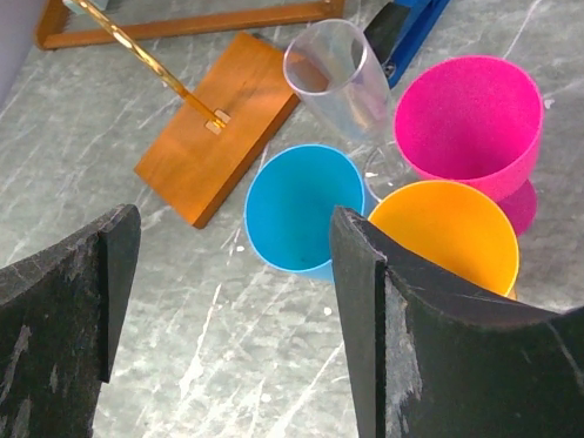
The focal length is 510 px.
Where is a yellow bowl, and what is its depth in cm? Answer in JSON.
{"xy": [436, 215], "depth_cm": 31.2}
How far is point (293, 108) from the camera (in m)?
0.553
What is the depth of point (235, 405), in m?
0.462
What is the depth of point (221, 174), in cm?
54.3
